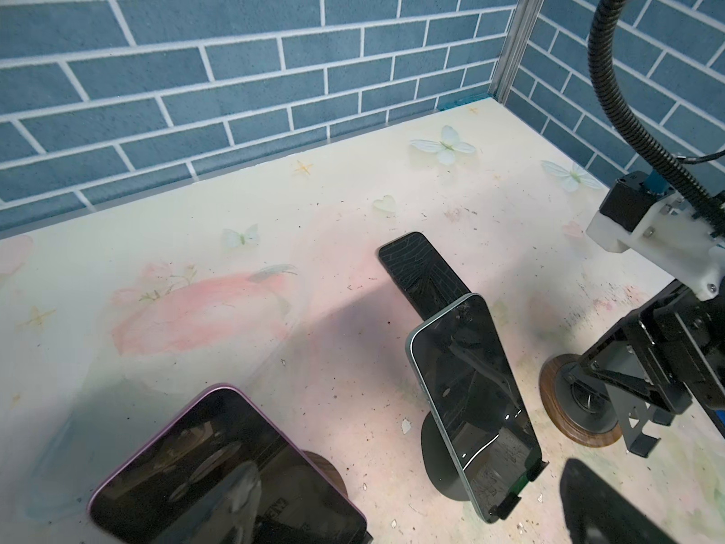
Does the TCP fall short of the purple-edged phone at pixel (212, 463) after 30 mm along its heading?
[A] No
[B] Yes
[B]
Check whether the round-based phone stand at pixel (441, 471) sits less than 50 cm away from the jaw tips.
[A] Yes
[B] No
[A]
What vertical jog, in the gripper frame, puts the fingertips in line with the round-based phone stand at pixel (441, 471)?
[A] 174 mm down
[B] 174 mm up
[A]
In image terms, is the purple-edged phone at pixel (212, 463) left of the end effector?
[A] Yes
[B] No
[A]
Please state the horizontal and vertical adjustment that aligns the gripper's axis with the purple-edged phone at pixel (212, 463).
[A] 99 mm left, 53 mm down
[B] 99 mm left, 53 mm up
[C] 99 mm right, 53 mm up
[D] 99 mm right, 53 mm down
[A]
